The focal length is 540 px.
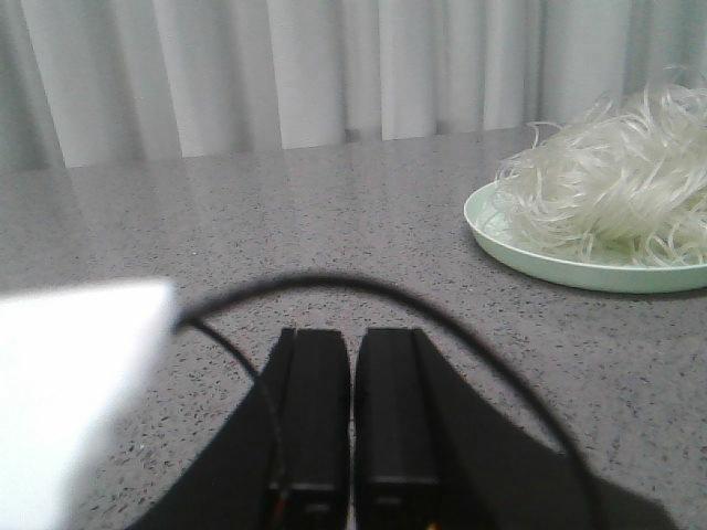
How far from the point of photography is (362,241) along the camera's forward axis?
15.76 inches

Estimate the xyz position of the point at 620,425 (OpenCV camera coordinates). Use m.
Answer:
(0.103, 0.072, 0.211)

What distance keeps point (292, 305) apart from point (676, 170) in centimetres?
23.1

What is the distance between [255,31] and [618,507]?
0.693m

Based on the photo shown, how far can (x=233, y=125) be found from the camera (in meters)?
0.719

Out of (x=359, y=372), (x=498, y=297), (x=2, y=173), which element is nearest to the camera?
(x=359, y=372)

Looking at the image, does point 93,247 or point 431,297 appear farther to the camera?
point 93,247

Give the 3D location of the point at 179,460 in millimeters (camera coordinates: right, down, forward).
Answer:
(-69, 87, 214)

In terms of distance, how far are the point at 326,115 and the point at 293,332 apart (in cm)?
61.4

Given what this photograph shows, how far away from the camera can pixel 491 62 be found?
668mm

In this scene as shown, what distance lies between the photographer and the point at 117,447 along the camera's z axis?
0.741 ft

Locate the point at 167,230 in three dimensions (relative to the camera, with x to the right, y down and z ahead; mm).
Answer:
(-159, -9, 461)

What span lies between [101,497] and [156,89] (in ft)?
2.008

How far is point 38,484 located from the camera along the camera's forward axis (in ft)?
0.536

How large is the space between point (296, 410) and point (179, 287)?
11.48 inches

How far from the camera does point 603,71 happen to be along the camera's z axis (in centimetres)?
67.5

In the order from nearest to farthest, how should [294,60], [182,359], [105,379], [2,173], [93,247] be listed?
[105,379] → [182,359] → [93,247] → [294,60] → [2,173]

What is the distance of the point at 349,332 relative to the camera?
0.942 feet

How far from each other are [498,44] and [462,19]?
0.059 meters

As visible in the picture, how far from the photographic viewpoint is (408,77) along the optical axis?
0.672 metres

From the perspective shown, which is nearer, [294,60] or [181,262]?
[181,262]

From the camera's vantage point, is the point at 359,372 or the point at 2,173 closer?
the point at 359,372

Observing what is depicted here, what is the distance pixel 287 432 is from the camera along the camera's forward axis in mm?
80
